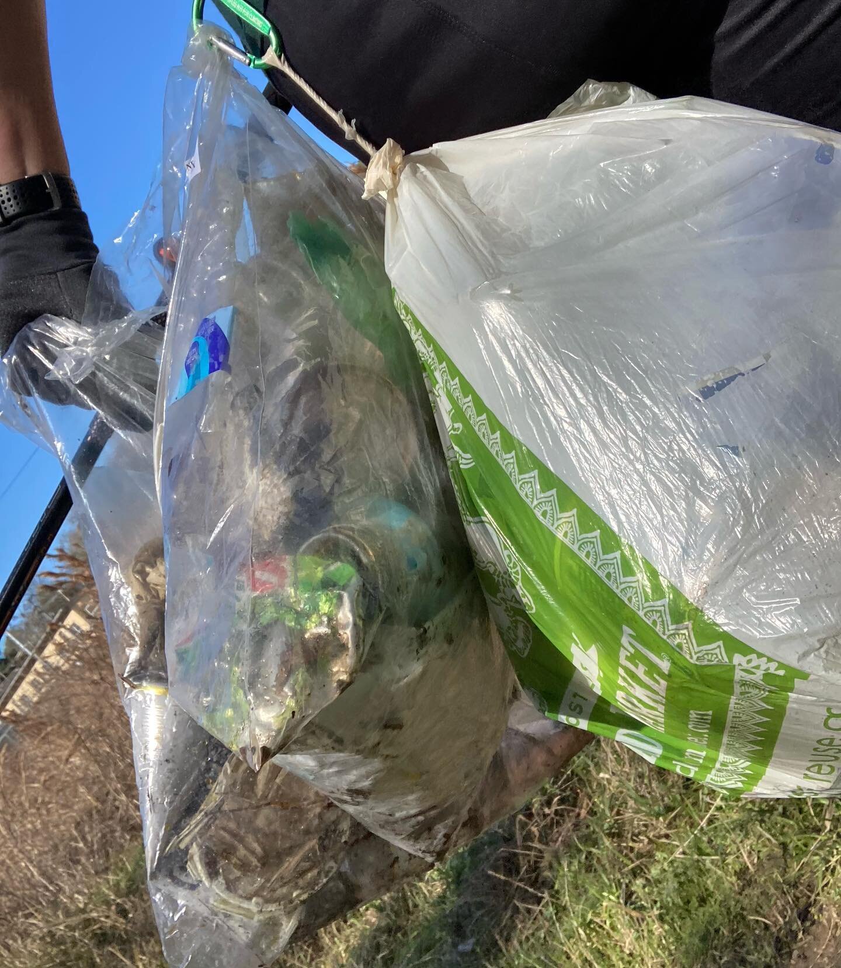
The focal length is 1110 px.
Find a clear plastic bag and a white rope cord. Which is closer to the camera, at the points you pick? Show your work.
Clear plastic bag: pixel (312, 488), depth ~ 49.4 cm
White rope cord: pixel (319, 102), depth ~ 57.3 cm
Compare the depths: 49.4 < 57.3
Closer to the camera: clear plastic bag
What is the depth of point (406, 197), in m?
0.527
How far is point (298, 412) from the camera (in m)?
0.509
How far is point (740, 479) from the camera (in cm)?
42.7
